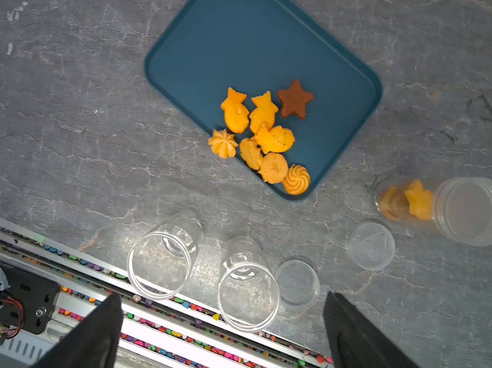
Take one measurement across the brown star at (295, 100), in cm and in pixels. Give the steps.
True span ≈ 4.6 cm
Opposite edges: (281, 114), (305, 91)
Span in pixels = √((305 − 281)² + (114 − 91)²) = 33 px
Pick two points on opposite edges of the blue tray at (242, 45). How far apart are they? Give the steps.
True span ≈ 31.6 cm
Opposite edges: (181, 9), (345, 149)
Span in pixels = √((345 − 181)² + (149 − 9)²) = 216 px
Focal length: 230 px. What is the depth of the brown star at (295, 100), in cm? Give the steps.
Depth = focal length × true span ÷ span in pixels = 230 × 4.6 ÷ 33 = 32.1 cm
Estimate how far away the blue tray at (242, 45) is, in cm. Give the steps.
Depth = focal length × true span ÷ span in pixels = 230 × 31.6 ÷ 216 = 33.6 cm
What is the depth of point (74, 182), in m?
0.35
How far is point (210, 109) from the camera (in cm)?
35.4
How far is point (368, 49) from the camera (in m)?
0.36
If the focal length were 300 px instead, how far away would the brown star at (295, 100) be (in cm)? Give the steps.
Depth = focal length × true span ÷ span in pixels = 300 × 4.6 ÷ 33 = 41.8 cm
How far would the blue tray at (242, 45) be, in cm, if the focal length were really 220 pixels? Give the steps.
Depth = focal length × true span ÷ span in pixels = 220 × 31.6 ÷ 216 = 32.2 cm
